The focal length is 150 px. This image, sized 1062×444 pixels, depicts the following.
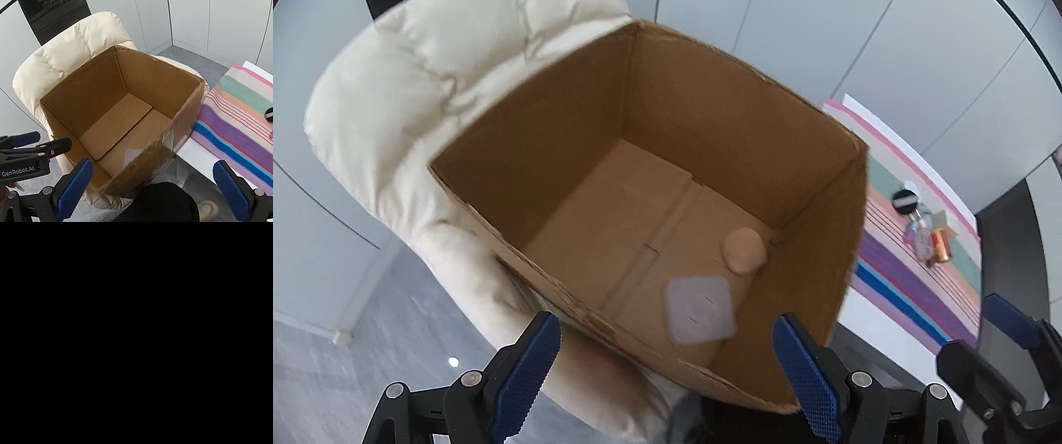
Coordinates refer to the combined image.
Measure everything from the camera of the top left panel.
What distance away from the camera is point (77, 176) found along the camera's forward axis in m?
0.09

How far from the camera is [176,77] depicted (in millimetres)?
315

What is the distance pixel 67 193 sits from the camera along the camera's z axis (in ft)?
0.23

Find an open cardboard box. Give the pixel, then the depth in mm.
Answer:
[151, 158], 238 mm

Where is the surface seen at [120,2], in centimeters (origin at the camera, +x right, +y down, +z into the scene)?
(-13.8, -79.7, 84.9)

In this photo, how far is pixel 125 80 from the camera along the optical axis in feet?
1.69

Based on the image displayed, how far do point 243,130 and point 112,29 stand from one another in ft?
1.95

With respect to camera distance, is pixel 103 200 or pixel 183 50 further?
pixel 183 50

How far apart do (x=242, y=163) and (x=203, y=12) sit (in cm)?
116.8

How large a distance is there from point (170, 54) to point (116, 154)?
1242 mm

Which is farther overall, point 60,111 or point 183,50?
point 183,50

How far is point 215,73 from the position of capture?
43.09 inches

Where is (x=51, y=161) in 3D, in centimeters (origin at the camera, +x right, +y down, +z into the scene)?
(-69.6, 39.3, 97.8)

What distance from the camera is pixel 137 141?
444 millimetres

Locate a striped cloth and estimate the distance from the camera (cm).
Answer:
(258, 139), 30.6 cm

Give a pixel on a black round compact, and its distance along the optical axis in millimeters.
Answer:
(272,115), 307 millimeters

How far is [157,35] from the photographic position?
1.28 m

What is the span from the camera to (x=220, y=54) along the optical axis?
42.18 inches

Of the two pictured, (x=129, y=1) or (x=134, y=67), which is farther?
(x=129, y=1)

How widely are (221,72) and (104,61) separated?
1.08m
